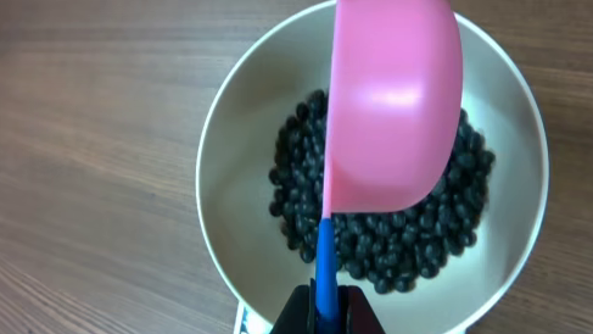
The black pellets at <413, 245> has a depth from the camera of 22 cm.
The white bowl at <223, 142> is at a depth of 23 cm.
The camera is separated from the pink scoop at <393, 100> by 10 cm.
